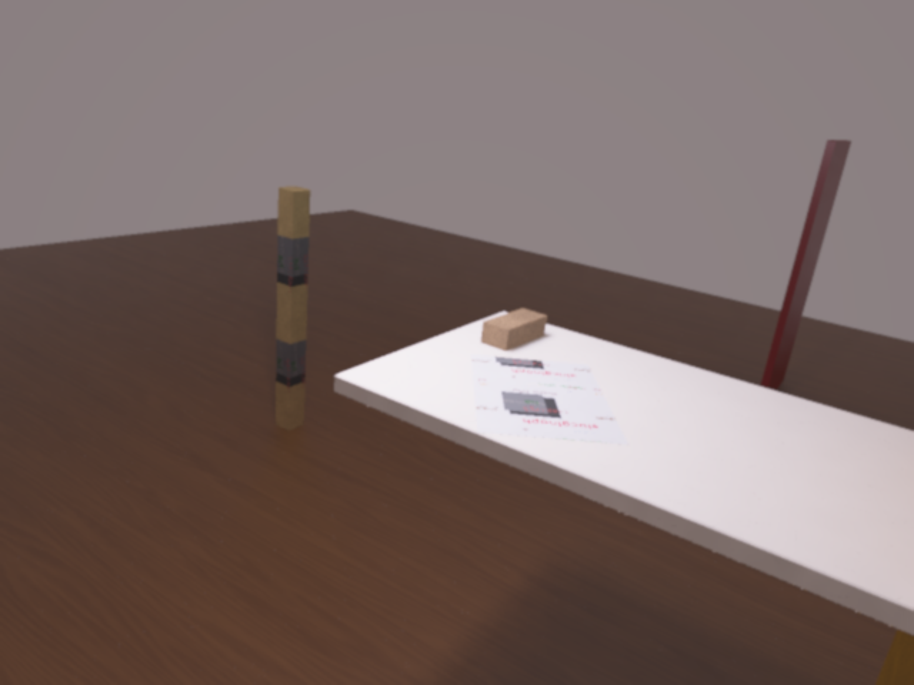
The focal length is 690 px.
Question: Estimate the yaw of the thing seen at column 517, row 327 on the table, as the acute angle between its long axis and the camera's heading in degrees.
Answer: 35

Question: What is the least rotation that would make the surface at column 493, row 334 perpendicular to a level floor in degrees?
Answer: 1

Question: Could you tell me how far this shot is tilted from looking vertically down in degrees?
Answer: 70

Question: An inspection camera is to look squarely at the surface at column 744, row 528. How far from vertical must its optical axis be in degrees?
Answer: 0

